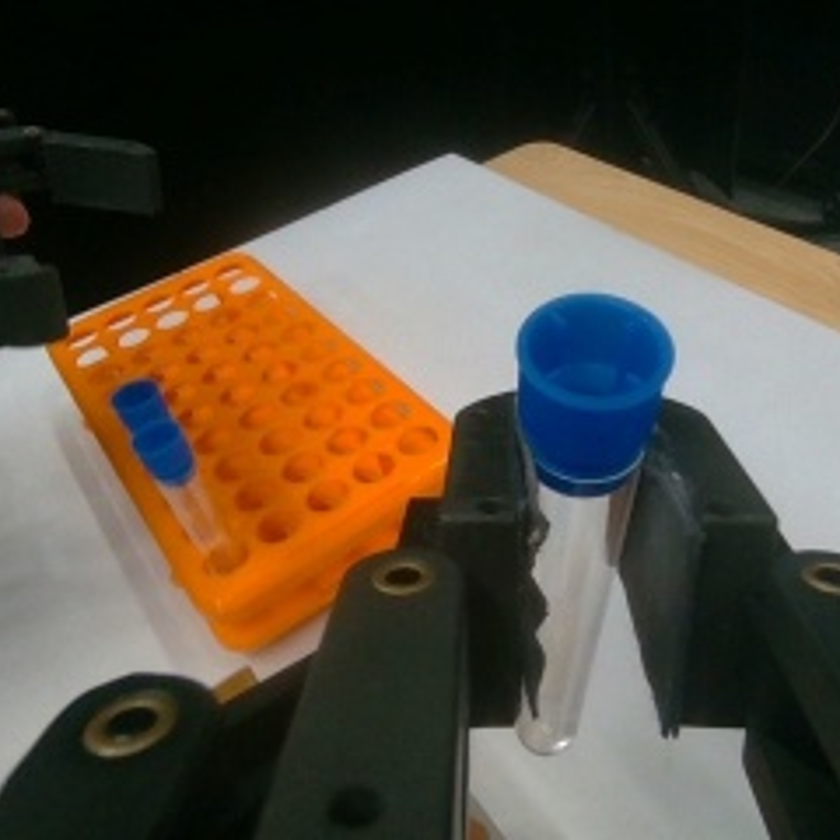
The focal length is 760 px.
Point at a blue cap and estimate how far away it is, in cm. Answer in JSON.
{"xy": [596, 351], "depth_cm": 7.3}
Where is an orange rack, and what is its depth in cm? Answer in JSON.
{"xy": [316, 435], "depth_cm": 33.3}
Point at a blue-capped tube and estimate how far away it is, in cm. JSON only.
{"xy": [162, 446], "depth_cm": 23.9}
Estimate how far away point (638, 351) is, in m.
0.071
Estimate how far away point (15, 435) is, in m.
0.433
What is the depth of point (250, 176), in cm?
105.4
